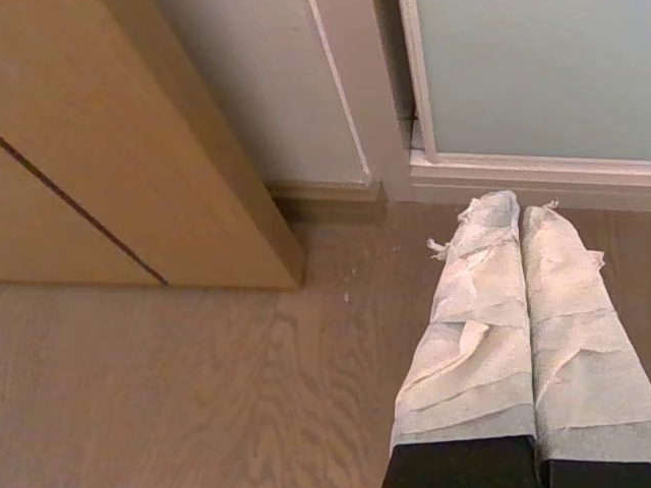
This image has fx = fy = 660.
[request] What's the distance to the surface at column 332, row 87 from the camera position?
A) 63in
B) 40in
C) 25in
[reply] C
[request] What's the distance to the surface at column 369, row 436 from the camera position?
A) 86in
B) 28in
C) 49in
[reply] B
[request] What's the distance to the surface at column 281, row 71 from the camera position?
A) 24in
B) 14in
C) 41in
[reply] A
[request] What's the distance to the surface at column 0, row 146 from the camera position?
A) 22in
B) 43in
[reply] A
[request] What's the distance to the surface at column 457, row 96 from the camera position?
A) 55in
B) 118in
C) 25in
[reply] C
